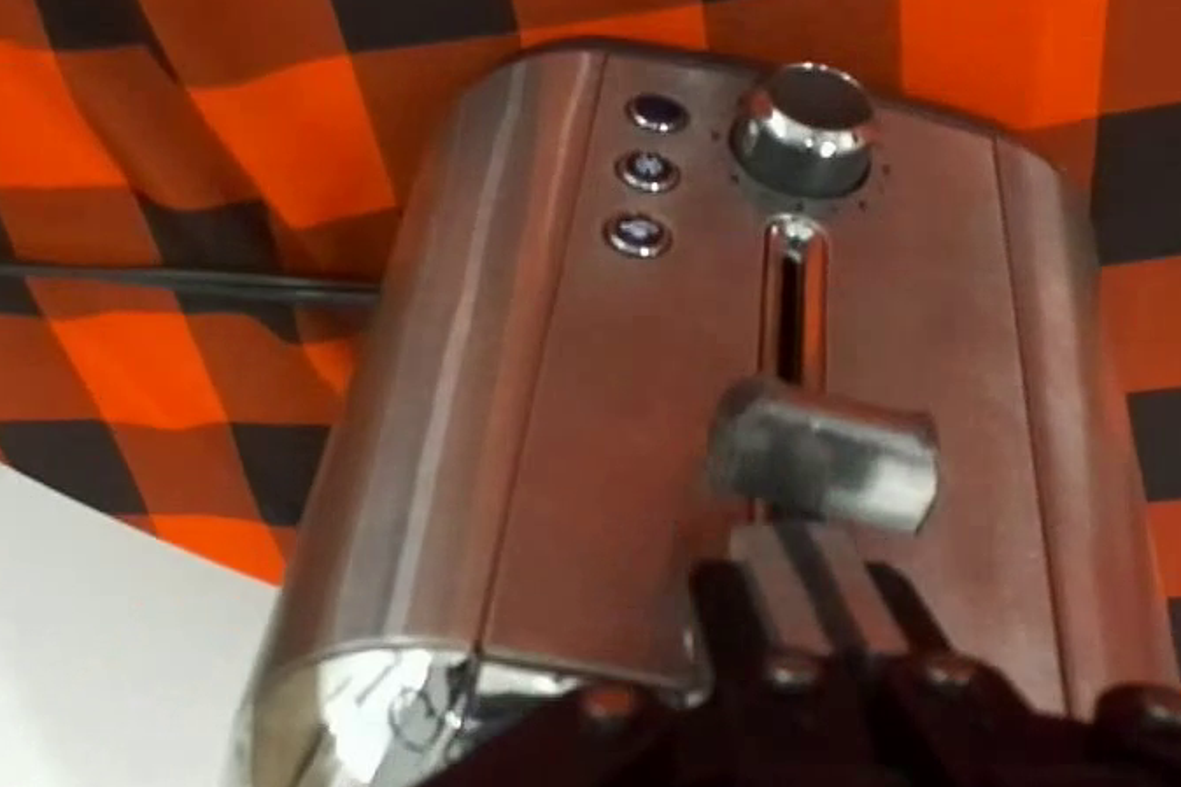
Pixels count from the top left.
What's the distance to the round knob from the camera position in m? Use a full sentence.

In this image, the depth of the round knob is roughly 0.227 metres.

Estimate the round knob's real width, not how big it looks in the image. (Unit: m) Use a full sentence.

The width of the round knob is 0.024 metres.

